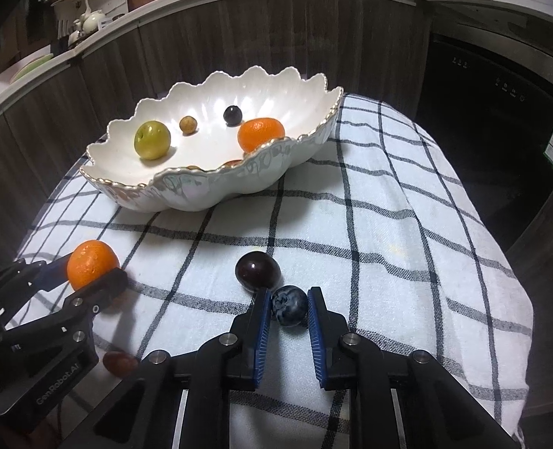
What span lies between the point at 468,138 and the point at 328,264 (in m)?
0.57

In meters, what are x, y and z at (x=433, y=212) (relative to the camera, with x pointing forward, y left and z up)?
(0.167, -0.131, 0.011)

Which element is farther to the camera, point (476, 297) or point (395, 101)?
point (395, 101)

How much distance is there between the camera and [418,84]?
607mm

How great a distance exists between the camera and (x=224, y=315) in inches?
5.38

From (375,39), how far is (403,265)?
0.78 metres

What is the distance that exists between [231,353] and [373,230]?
0.14m

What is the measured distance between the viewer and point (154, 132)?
0.767 ft

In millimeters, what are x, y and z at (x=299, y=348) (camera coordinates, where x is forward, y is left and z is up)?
(118, -12, -69)

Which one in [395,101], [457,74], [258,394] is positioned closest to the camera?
[258,394]

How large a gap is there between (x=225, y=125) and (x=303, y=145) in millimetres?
184

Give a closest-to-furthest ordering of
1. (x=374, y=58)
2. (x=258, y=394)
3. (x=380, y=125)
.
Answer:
1. (x=258, y=394)
2. (x=380, y=125)
3. (x=374, y=58)

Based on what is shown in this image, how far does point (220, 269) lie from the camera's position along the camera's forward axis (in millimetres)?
161

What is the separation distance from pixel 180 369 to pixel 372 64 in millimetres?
874

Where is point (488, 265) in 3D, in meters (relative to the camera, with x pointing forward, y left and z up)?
(0.125, -0.162, -0.031)

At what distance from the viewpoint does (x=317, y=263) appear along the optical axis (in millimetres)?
155

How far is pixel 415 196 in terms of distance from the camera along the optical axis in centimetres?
18.2

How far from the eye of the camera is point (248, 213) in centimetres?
19.5

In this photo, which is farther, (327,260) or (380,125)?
(380,125)

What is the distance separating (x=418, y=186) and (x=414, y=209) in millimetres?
36

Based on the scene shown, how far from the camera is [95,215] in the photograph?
0.22 metres

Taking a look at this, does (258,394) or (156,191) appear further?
(156,191)

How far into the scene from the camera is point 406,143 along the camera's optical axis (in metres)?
0.24
